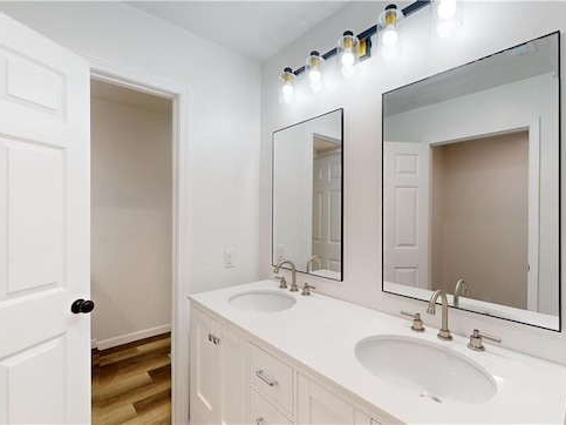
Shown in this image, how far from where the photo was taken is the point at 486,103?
1058 mm

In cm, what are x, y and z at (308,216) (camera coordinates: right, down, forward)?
(17, 2, 178)

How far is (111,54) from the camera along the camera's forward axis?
162 centimetres

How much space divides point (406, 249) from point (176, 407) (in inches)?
65.5

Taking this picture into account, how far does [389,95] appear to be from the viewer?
1343 millimetres

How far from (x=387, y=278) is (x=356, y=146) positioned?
692mm

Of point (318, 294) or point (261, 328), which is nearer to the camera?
point (261, 328)

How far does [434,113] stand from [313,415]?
125 cm

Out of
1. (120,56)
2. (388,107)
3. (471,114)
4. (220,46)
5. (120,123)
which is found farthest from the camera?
(120,123)

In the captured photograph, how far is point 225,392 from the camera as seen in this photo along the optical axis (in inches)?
54.7

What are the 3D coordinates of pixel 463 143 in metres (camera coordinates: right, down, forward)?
(0.75, -0.28, 1.14)

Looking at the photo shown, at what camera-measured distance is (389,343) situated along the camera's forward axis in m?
1.13

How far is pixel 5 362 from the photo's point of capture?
3.51 feet

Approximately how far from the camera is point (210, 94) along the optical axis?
196 cm

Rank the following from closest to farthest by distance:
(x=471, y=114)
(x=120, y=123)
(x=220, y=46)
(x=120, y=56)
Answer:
(x=471, y=114)
(x=120, y=56)
(x=220, y=46)
(x=120, y=123)

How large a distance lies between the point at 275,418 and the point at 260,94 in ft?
6.55

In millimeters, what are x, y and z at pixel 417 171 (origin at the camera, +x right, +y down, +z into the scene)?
(623, -186, 1285)

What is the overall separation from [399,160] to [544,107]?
1.79 feet

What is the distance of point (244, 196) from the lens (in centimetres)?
213

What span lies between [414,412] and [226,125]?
187 centimetres

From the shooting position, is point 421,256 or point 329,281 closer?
point 421,256

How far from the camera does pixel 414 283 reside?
49.8 inches

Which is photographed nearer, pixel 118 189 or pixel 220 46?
pixel 220 46
